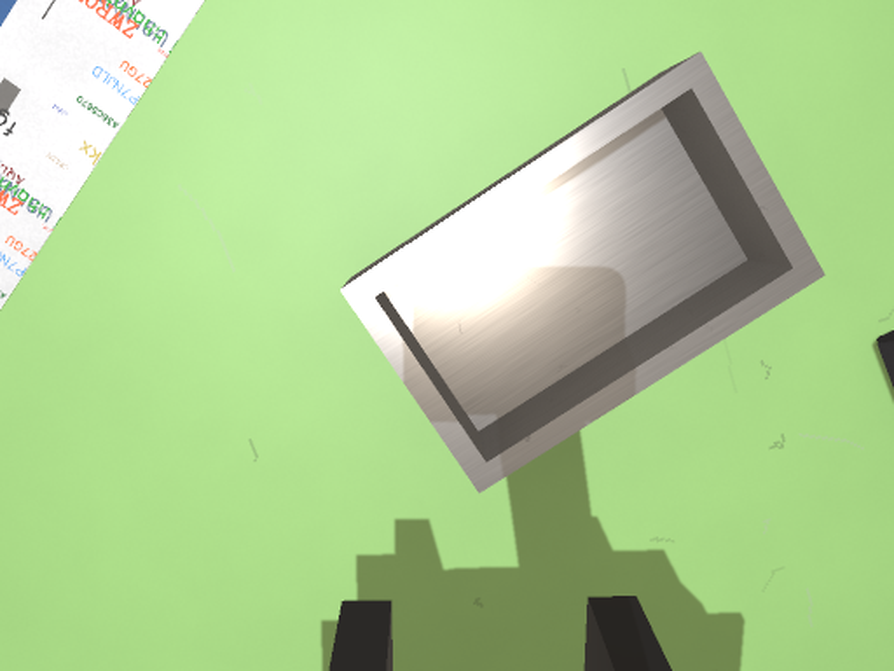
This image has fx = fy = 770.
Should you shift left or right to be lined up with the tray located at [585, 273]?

Should be right.

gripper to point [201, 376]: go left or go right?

Confirmed: left.

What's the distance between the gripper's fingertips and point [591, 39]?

roughly 137 mm

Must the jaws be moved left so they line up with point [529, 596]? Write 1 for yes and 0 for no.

0

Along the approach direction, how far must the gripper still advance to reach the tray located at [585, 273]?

It's 75 mm.

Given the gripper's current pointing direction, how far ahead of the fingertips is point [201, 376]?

About 76 mm, forward only.

